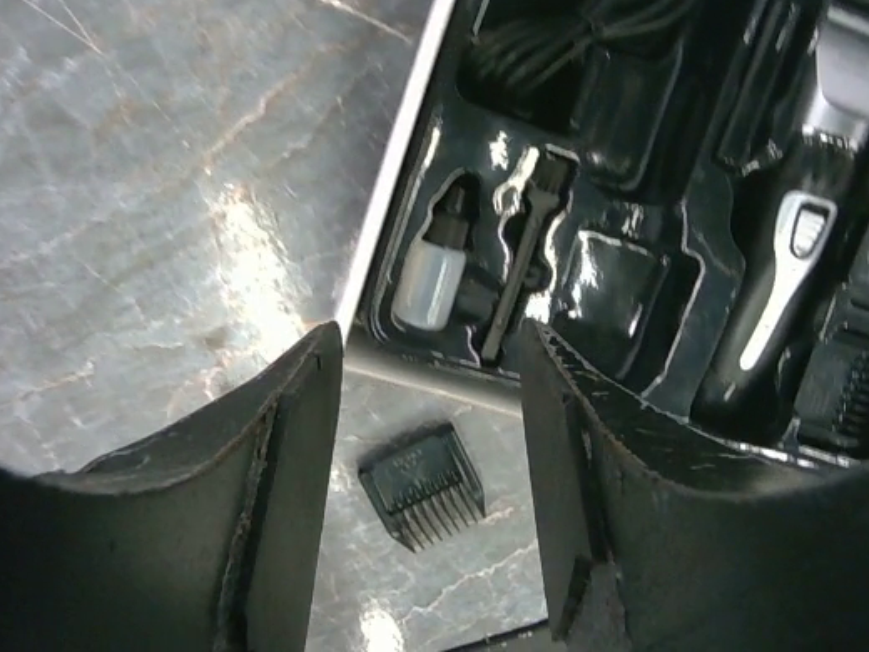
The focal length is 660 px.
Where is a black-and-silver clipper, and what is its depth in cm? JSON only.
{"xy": [849, 74], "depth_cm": 26.3}
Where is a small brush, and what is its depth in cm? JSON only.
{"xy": [548, 179], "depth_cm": 24.5}
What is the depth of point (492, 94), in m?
0.24
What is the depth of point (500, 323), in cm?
25.0
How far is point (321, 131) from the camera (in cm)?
28.2
